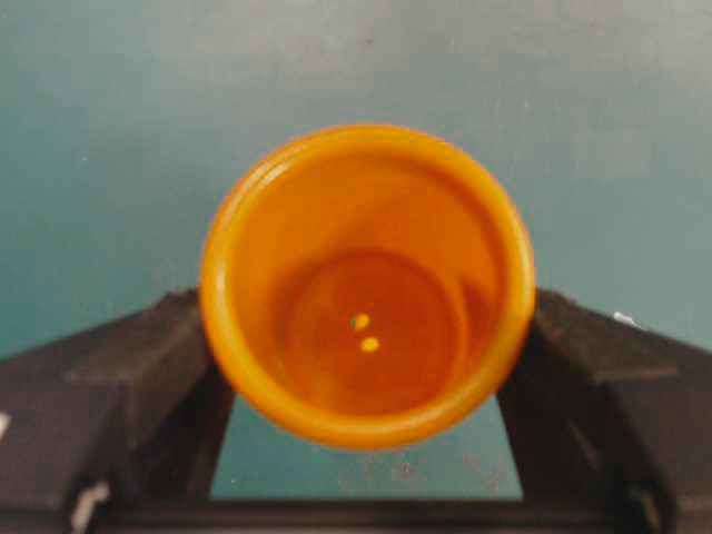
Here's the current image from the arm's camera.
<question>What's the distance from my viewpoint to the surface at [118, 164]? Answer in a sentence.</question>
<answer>The camera is separated from the surface at [118, 164] by 26.9 cm.</answer>
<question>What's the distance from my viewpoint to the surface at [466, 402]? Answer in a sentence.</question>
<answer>The camera is separated from the surface at [466, 402] by 11.2 cm.</answer>
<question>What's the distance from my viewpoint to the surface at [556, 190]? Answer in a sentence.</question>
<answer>The camera is separated from the surface at [556, 190] by 26.2 cm.</answer>
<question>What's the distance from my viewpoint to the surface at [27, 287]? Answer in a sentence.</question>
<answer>The camera is separated from the surface at [27, 287] by 26.2 cm.</answer>
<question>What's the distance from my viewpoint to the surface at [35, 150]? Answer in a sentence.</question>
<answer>The camera is separated from the surface at [35, 150] by 27.1 cm.</answer>
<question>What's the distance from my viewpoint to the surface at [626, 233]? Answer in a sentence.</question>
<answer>The camera is separated from the surface at [626, 233] by 25.9 cm.</answer>
